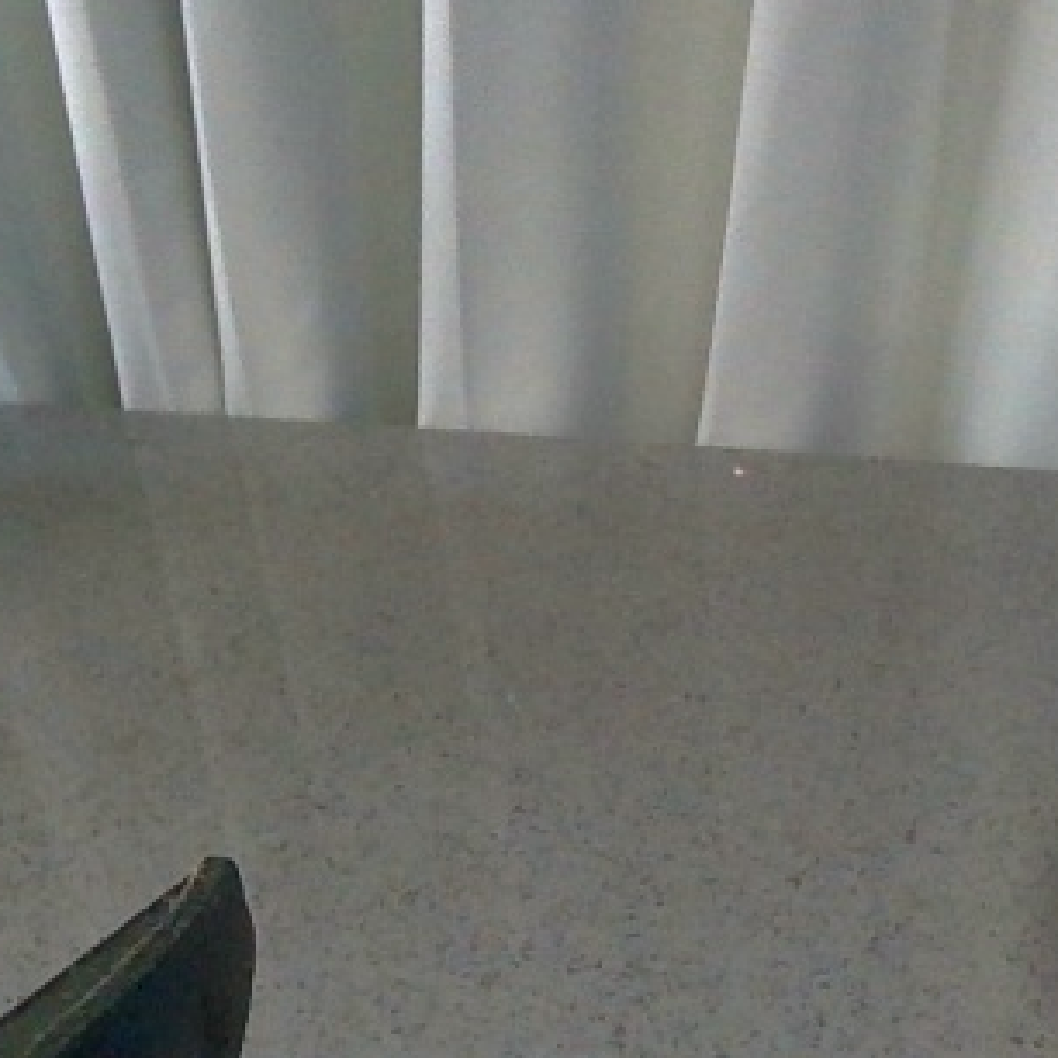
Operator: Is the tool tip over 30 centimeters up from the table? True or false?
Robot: false
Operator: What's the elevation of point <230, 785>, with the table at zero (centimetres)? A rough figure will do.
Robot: It's 0 centimeters up.
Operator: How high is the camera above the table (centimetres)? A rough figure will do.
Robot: The camera is at 31 centimeters.
